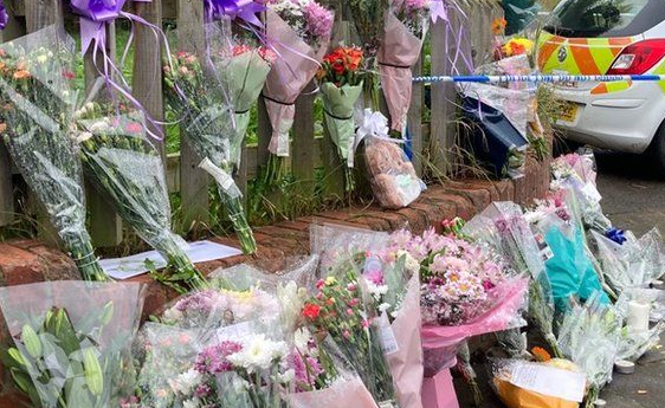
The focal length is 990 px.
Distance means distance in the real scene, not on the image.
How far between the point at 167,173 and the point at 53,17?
2.58 feet

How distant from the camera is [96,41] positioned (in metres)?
3.05

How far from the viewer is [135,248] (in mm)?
3407

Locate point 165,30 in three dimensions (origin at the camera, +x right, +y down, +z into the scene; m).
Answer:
(-0.57, -0.59, 3.40)

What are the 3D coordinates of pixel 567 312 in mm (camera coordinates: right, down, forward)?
(1004, 466, 4180)

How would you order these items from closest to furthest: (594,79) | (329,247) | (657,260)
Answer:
1. (329,247)
2. (657,260)
3. (594,79)

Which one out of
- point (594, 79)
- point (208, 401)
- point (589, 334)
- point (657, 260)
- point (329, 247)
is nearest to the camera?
point (208, 401)

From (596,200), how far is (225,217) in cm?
254

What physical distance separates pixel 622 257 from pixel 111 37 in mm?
3079

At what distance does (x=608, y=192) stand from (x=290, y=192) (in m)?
4.86

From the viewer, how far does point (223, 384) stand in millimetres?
2702

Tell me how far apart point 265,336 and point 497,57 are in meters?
2.59

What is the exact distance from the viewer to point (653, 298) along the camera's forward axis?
4757mm

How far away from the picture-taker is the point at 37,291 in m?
2.74

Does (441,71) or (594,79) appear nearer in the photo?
(441,71)

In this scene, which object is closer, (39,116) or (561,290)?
(39,116)

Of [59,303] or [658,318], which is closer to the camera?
[59,303]

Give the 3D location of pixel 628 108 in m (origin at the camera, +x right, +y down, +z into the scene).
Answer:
(2.45, -0.79, 8.00)

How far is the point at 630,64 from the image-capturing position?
794 cm

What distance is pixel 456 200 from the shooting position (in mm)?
4340

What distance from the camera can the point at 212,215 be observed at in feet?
12.0

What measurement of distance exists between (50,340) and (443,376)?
1.42 metres

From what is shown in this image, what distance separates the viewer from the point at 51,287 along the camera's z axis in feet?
9.09
